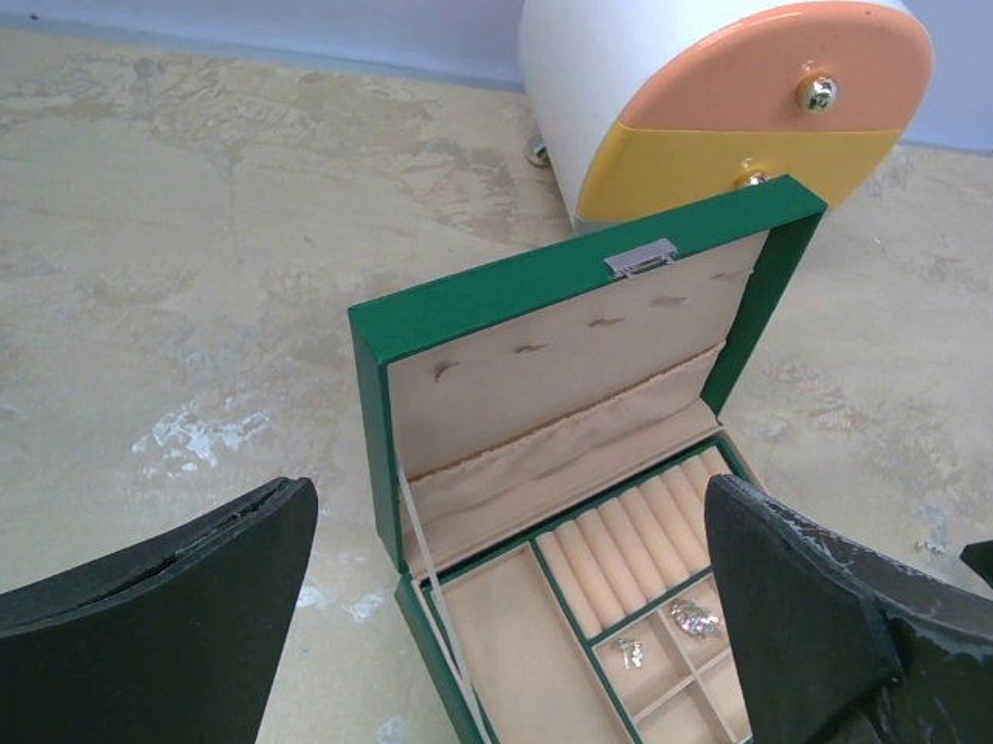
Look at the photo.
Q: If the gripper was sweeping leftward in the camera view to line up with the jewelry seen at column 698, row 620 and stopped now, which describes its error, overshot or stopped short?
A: overshot
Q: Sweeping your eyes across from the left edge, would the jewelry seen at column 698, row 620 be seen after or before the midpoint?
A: after
